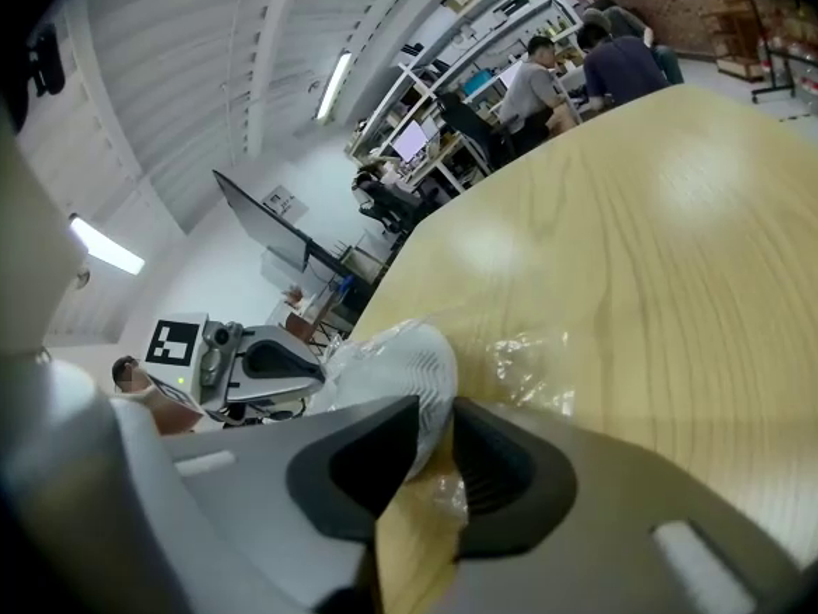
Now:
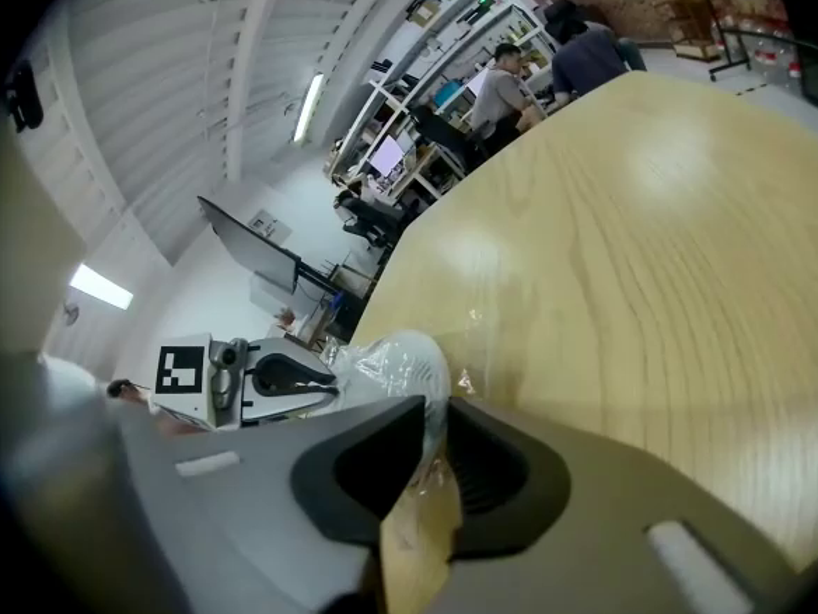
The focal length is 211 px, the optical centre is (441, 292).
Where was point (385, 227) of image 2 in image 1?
[402, 214]
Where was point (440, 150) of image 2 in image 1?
[465, 140]
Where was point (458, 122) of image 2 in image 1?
[486, 113]
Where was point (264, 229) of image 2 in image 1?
[280, 205]
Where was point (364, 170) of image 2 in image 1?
[386, 153]
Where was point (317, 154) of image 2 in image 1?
[340, 133]
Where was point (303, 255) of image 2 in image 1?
[315, 236]
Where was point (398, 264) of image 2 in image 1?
[408, 258]
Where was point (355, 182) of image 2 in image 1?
[375, 165]
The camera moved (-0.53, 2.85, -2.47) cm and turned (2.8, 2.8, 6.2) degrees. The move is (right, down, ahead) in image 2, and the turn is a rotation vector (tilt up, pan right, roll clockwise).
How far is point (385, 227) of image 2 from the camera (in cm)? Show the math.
In image 1: (402, 214)
Lens distortion: small
With the camera's turn undone = (402, 214) rotated by (-2.8, -2.8, -6.2) degrees = (384, 230)
Disparity in y = 230 - 227 = 3 px, too small to triangulate
Depth by eye ~ 233.0 cm
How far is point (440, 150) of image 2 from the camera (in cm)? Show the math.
In image 1: (465, 140)
Lens distortion: too large to triangulate
Depth by eye ~ 264.4 cm
